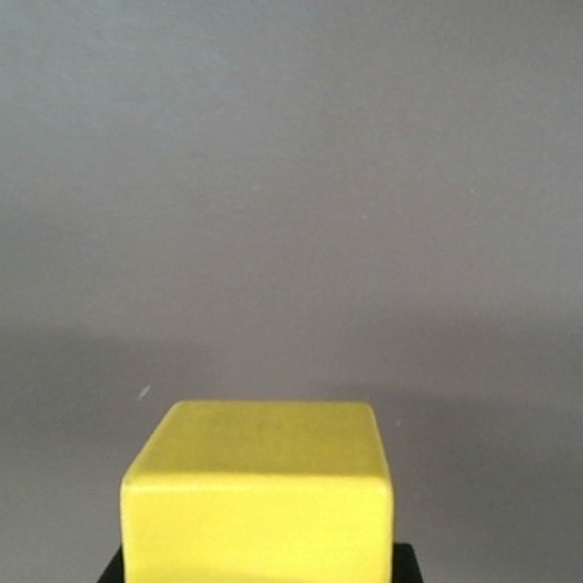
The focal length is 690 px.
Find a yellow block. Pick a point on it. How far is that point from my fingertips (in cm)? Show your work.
Where the fingertips would meet: pixel (272, 580), depth ≈ 16.4 cm
Yellow block: pixel (255, 504), depth ≈ 12.2 cm
Forward = object depth - fingertip depth = 12.2 - 16.4 = -4.2 cm
Right of the fingertips ≈ 0.0 cm
Down from the fingertips ≈ -2.9 cm
Distance = √(forward² + right² + down²) = √((-4.2)² + 0.0² + (-2.9)²) = 5.1 cm
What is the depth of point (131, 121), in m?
0.272
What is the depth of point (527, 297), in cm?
27.7
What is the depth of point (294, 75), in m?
0.264
